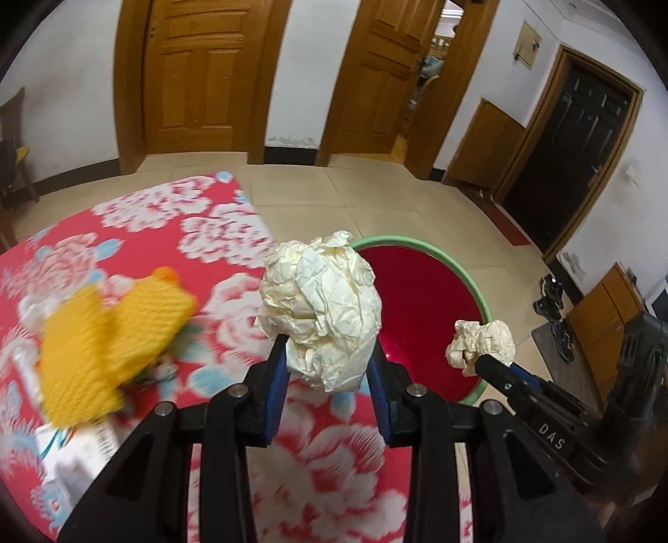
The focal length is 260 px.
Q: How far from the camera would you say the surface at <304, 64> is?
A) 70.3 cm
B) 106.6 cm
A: B
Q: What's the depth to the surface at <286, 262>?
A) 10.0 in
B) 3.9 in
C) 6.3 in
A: B
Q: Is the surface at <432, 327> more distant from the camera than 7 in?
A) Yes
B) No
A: A
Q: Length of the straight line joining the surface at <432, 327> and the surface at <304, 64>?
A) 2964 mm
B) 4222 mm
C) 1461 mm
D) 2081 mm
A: C
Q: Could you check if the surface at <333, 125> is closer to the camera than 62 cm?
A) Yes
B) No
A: B
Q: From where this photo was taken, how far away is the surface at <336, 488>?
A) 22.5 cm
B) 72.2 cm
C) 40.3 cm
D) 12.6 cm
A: D
